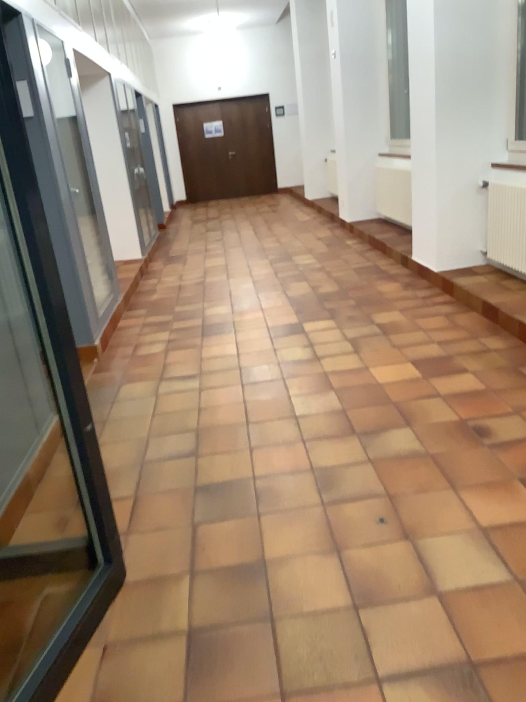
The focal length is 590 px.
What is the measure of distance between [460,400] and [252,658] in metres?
1.74

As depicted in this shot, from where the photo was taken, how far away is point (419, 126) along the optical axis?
486cm

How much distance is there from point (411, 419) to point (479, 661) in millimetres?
1357

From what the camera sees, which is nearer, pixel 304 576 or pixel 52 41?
pixel 304 576

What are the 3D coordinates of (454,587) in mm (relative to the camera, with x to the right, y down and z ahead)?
(579, 730, 1764)

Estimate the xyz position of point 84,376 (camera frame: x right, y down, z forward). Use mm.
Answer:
(-1141, 209, 3793)

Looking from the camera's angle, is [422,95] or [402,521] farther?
[422,95]

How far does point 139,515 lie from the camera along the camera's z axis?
7.46 ft

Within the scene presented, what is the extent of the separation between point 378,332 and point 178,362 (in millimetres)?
1349

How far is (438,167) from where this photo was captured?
461 cm

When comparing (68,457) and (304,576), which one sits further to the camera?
(304,576)

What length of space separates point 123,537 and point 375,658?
1.00 metres

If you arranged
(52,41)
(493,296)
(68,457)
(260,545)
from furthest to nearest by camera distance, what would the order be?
(493,296) → (52,41) → (260,545) → (68,457)

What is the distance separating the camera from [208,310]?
15.8 feet

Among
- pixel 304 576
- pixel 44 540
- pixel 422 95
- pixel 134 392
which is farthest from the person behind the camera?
pixel 422 95

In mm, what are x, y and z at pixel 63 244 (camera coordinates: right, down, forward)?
(-1296, -646, 3832)

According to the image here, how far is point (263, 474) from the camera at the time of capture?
97.3 inches

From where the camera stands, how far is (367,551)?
1944 mm

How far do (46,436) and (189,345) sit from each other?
1.55 metres

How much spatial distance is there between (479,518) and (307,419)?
1.04 m

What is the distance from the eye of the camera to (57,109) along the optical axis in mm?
3873

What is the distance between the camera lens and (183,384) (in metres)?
3.51

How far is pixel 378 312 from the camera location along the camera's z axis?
4324mm
